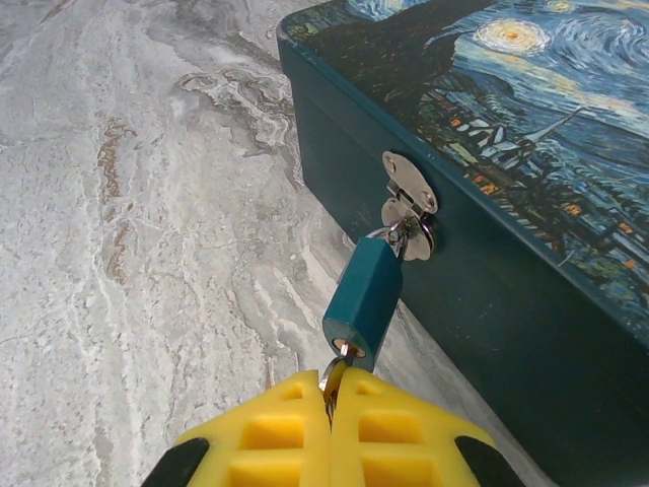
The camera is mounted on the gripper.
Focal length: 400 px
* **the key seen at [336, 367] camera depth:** 90 mm.
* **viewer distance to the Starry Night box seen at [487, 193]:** 87 mm.
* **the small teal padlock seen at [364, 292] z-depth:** 91 mm.
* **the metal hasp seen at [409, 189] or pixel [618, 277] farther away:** The metal hasp seen at [409, 189].
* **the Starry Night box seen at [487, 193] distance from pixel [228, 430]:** 70 mm.
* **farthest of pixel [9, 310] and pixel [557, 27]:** Pixel [9, 310].
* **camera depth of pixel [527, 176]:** 89 mm.
